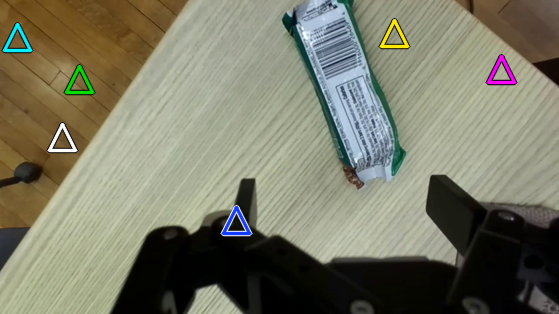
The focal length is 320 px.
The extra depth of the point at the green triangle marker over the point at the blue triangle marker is 86.9cm.
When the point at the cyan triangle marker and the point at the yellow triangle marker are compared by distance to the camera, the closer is the point at the yellow triangle marker.
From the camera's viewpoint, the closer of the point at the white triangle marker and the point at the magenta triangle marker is the point at the magenta triangle marker.
